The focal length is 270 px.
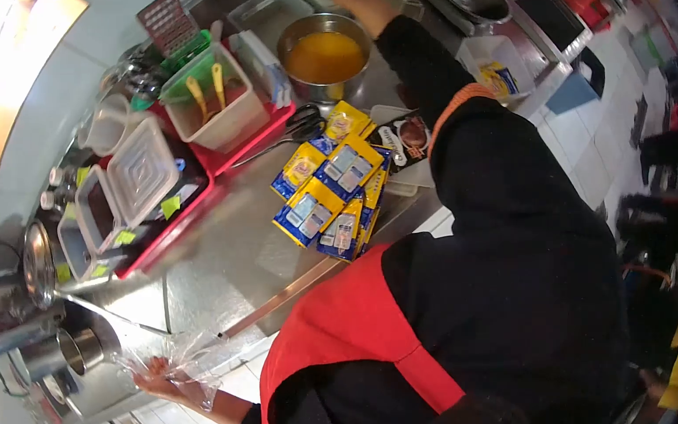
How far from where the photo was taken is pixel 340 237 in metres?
0.471

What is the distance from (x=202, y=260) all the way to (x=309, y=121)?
0.358 m

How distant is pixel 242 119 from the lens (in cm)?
42.5

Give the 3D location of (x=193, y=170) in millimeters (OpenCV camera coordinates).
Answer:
(-272, -78, 454)

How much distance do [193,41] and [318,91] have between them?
0.891ft

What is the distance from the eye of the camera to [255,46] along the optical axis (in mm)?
373

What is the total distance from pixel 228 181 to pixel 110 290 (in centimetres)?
47.0

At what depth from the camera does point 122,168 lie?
35.4 cm

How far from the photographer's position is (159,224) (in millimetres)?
464

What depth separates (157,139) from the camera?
34.7 cm

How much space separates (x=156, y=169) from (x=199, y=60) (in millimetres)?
202

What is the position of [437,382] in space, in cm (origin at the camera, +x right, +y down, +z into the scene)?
(6.8, 11.2, 14.5)

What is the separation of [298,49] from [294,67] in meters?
0.041

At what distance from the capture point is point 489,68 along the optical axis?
0.466 metres

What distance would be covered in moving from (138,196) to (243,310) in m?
0.312

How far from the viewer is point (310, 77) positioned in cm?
50.4

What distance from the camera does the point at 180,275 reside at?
1.668ft

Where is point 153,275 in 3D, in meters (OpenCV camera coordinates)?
(-0.426, 0.150, 0.511)
